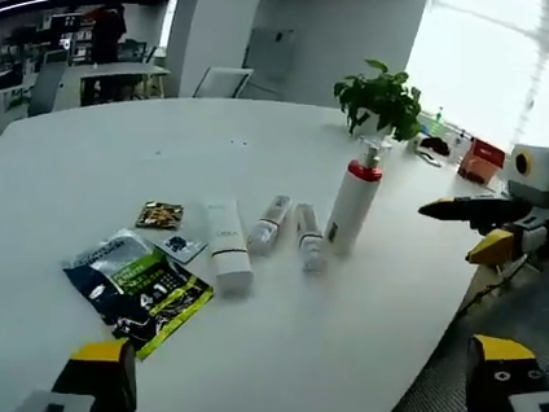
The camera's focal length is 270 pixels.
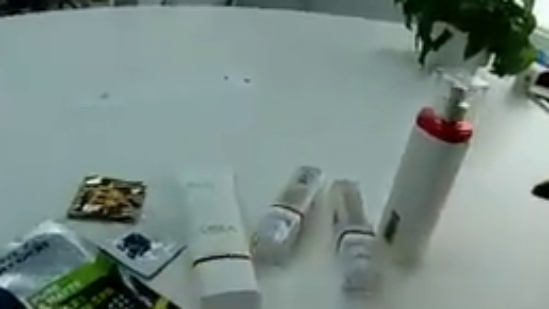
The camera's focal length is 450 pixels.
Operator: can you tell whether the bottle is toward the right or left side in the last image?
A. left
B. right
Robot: B.
